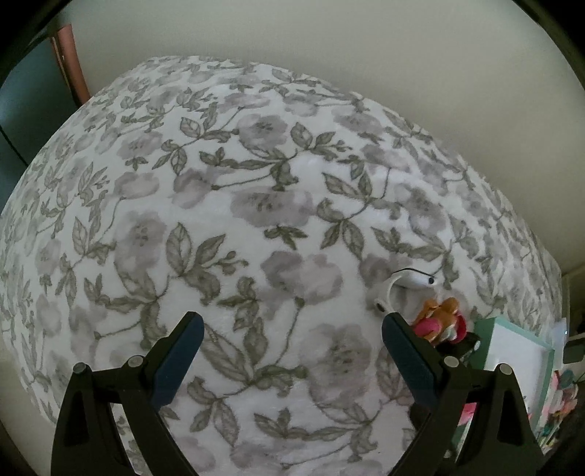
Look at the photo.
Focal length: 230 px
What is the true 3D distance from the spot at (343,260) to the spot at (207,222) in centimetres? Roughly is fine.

Best guess: 12 cm.

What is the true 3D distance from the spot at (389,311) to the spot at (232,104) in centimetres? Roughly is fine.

Best guess: 32 cm.

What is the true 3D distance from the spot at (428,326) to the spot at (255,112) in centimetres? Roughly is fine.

Best guess: 31 cm.

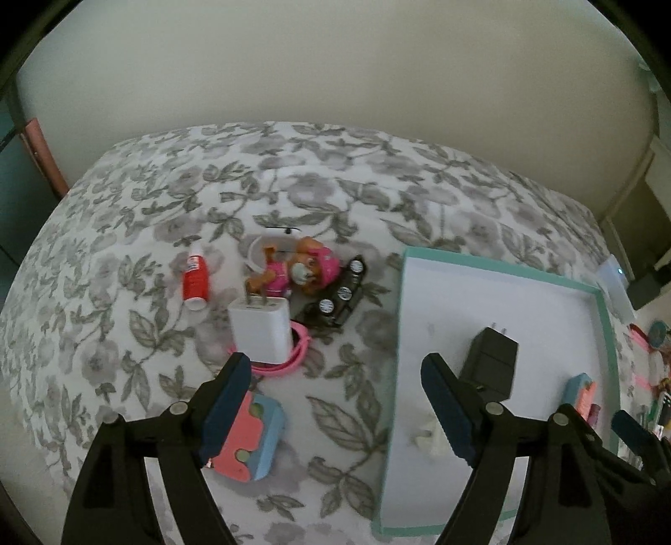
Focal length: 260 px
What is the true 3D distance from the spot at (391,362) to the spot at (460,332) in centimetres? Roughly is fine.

Best guess: 7 cm.

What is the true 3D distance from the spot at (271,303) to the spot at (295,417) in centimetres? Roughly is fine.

Best guess: 9 cm.

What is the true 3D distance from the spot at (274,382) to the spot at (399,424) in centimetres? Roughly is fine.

Best guess: 10 cm.

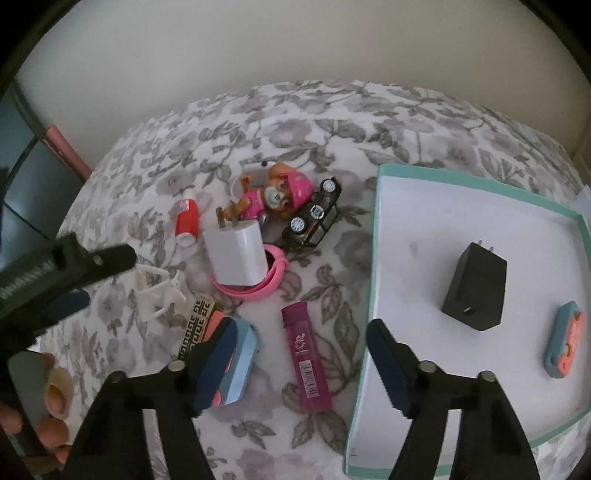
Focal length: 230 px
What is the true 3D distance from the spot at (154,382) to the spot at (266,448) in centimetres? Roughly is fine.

Best guess: 12 cm.

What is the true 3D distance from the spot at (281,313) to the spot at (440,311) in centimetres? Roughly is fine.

Best guess: 12 cm.

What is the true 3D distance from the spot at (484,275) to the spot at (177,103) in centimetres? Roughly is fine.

Best guess: 73 cm.

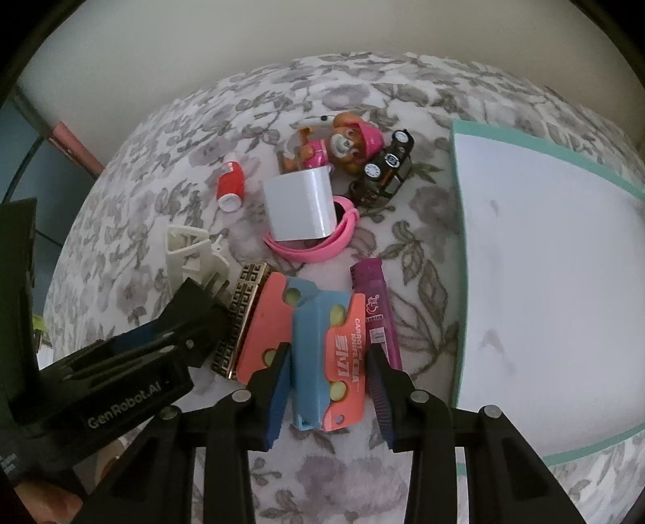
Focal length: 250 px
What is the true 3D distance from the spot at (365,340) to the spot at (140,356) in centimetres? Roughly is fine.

Best guess: 10 cm.

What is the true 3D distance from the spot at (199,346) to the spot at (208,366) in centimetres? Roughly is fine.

Best guess: 3 cm.

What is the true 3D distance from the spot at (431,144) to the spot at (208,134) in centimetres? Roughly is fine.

Best guess: 29 cm.

